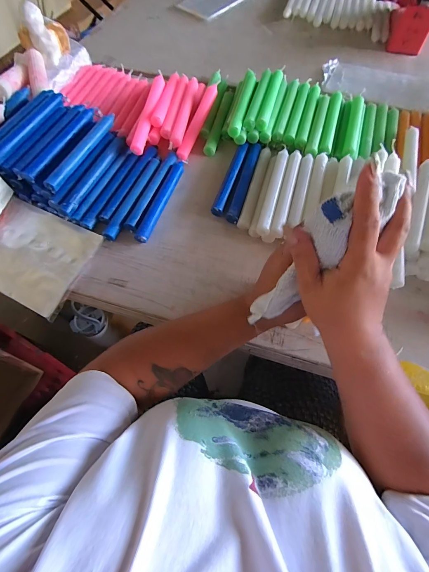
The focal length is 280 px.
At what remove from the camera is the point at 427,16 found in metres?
0.692

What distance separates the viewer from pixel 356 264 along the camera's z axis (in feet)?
0.745

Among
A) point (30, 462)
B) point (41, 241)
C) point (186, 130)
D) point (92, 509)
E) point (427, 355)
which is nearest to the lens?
point (92, 509)

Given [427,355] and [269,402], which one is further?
[269,402]

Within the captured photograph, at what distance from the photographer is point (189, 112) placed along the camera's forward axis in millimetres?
585

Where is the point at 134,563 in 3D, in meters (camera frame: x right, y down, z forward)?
(-0.044, 0.152, 0.154)

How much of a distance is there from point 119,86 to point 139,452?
30.01 inches

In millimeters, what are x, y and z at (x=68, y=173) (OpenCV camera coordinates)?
(-255, -197, 493)

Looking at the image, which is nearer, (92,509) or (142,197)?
(92,509)

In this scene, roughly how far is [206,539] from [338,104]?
0.736m

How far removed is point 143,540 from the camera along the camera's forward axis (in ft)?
0.538

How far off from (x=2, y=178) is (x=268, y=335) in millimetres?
524

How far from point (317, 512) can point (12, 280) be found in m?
0.503

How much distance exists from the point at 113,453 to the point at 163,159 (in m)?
0.513

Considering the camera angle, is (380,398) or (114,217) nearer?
(380,398)

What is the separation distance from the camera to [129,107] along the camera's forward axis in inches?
25.02

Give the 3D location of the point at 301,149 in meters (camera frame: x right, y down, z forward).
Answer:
(0.168, -0.263, 0.543)

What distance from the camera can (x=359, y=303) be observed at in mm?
231

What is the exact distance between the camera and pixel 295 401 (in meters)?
0.502

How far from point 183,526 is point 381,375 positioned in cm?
19.6

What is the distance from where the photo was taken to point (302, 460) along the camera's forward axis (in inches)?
9.29

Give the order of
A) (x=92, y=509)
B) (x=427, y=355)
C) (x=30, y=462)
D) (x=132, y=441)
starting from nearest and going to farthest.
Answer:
(x=92, y=509)
(x=30, y=462)
(x=132, y=441)
(x=427, y=355)

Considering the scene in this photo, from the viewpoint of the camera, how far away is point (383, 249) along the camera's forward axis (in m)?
0.233
